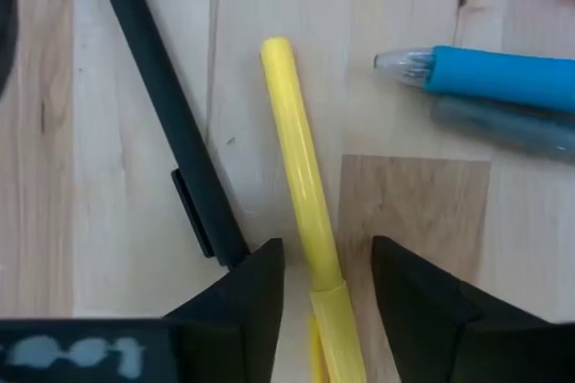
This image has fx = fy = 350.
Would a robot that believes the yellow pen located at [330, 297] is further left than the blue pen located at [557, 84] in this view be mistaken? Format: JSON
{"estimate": "no"}
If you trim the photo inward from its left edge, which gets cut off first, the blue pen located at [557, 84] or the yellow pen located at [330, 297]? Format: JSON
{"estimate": "the yellow pen"}
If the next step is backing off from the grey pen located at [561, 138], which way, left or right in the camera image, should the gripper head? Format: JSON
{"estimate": "left"}
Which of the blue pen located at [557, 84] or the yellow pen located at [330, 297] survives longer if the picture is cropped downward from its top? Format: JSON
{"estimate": "the yellow pen"}
